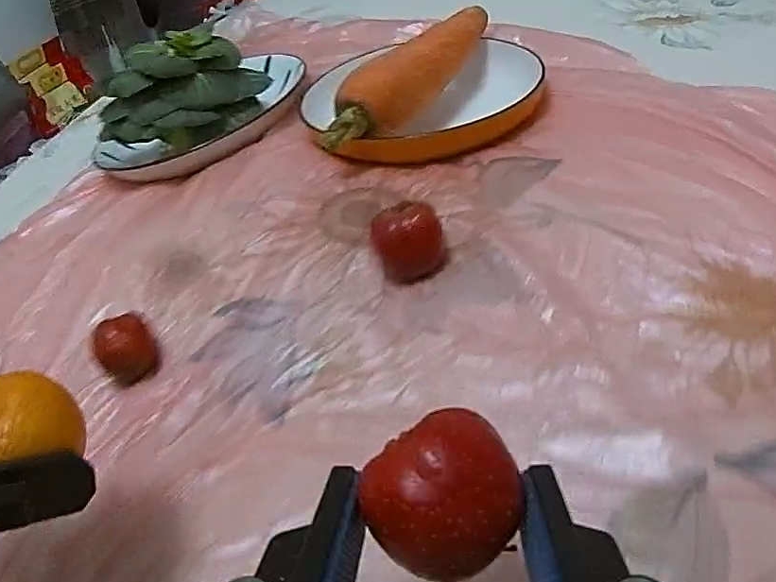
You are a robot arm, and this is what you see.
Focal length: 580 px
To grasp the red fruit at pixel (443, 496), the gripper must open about 3 cm.
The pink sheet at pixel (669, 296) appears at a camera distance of 23 cm.
